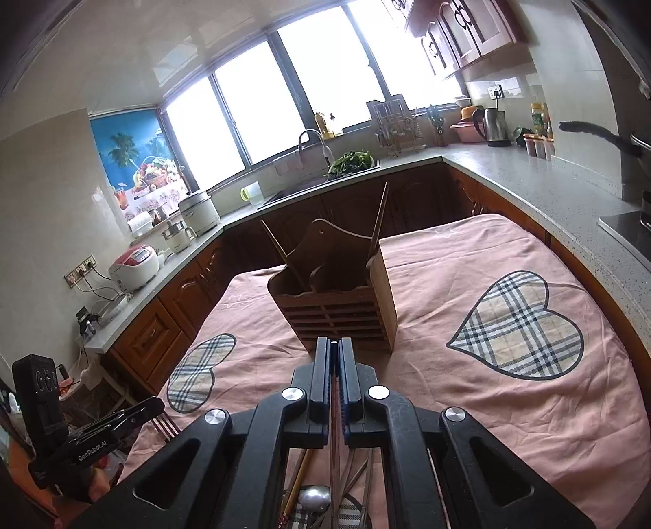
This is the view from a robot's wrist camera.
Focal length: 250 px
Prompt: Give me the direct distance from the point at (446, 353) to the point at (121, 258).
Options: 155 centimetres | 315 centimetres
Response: 155 centimetres

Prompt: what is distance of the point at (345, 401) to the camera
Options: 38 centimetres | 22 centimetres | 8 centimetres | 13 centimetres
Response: 8 centimetres

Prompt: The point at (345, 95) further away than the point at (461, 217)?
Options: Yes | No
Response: Yes

